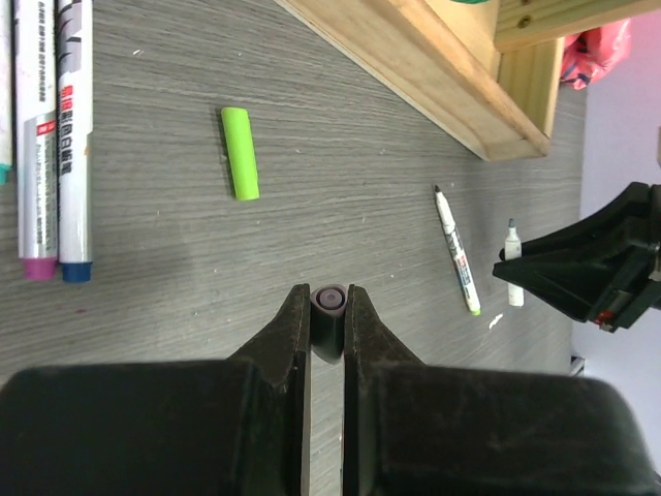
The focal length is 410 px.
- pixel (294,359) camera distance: 0.086 metres
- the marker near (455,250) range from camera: 0.332 metres
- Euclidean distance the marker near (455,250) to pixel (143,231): 0.246 metres
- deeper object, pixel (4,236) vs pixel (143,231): pixel (143,231)
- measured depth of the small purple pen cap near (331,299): 0.123 metres
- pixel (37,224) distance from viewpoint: 0.133 metres
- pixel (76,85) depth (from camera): 0.137 metres
